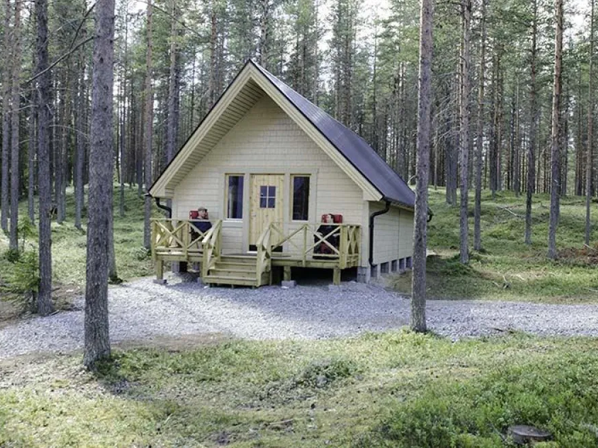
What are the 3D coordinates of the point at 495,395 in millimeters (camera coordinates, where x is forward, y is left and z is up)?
(4401, -1766, -1541)

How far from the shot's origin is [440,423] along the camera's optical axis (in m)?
3.95

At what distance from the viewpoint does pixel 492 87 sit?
2393 centimetres

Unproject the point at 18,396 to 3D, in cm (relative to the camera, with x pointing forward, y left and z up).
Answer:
(544, 309, -190)

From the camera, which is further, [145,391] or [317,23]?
[317,23]

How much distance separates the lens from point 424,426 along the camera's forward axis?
3.93 m

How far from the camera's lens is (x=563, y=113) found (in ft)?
102

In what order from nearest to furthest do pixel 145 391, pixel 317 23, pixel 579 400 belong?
pixel 579 400
pixel 145 391
pixel 317 23

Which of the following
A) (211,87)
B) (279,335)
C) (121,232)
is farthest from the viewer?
(121,232)

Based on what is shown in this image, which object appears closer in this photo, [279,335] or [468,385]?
[468,385]

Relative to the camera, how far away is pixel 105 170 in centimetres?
652

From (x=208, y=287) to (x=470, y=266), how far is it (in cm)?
940

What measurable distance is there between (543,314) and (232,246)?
27.4ft

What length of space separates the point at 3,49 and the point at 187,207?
1563 centimetres

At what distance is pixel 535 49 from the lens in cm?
1921

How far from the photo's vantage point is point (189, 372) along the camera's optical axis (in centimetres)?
636

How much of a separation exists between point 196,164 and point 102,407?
10334 millimetres

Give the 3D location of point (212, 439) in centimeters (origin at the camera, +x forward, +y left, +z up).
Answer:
(434, 76, -190)

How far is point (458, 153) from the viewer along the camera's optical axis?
35.7m

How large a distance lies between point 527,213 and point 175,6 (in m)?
17.0

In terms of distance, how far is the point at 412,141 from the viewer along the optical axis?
123 ft

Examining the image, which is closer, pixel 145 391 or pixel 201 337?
pixel 145 391

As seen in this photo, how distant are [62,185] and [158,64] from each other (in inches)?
386
